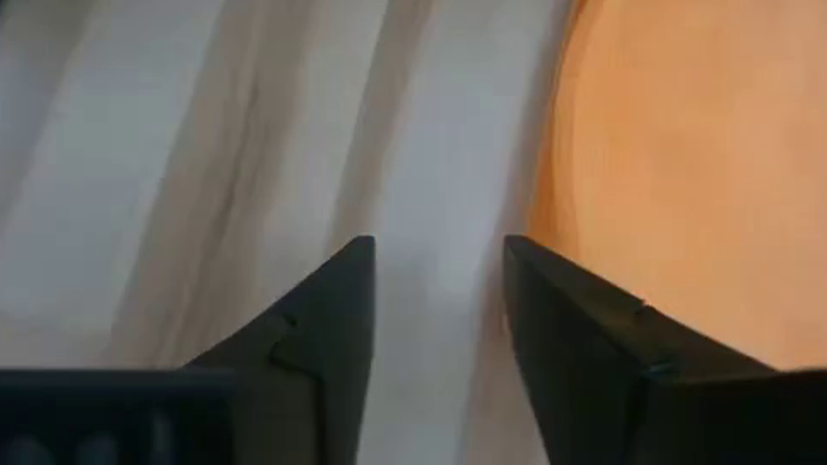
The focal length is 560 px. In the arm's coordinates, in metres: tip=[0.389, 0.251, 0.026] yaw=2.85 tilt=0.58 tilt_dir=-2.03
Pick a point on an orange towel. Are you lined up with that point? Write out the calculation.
Orange towel: pixel (744, 106)
Spot straight below the gripper: (411, 259)
Offset right in the image ≈ 0.097 m
Offset up in the image ≈ 0.044 m
Image right, in the arm's axes = (cos(yaw), sin(yaw)) = (cos(2.85), sin(2.85)) = (-0.958, 0.287)
Image up, in the arm's axes = (-sin(yaw), cos(yaw)) = (-0.287, -0.958)
Move = offset right × image right + offset up × image up = 0.097 × (-0.958, 0.287) + 0.044 × (-0.287, -0.958) = (-0.106, -0.014) m
Goal = tip + move = (0.389, 0.251) + (-0.106, -0.014) = (0.283, 0.237) m
Length of the move = √((-0.106)² + (-0.014)²) = 0.107 m
Lined up (within 0.02 m)? 0.107 ≥ 0.02, so no
